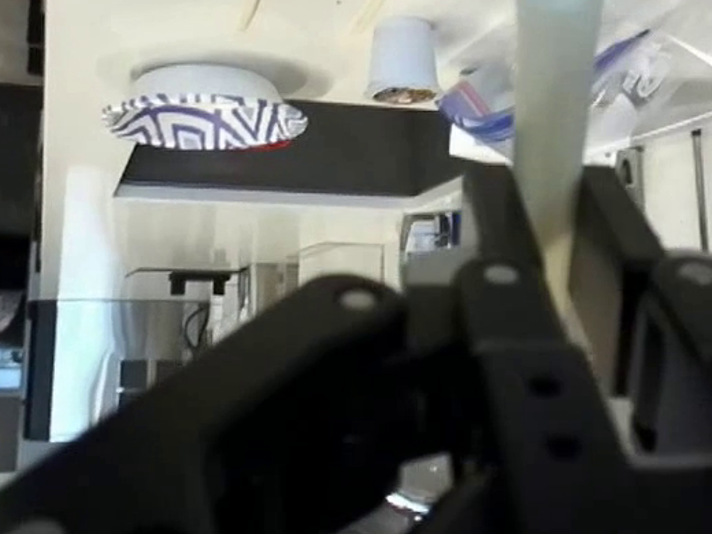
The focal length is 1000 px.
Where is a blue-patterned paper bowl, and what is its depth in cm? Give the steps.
Pixel: (203, 106)
Endpoints: (106, 107), (295, 107)
Size in pixels = 295 − 106 = 189 px
Real size ≈ 13.1 cm
Distance = focal length × real size ÷ size in pixels = 1000 × 13.1 ÷ 189 = 69.3 cm
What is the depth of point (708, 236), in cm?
68.0
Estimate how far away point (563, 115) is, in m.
0.176
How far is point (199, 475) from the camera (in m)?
0.091
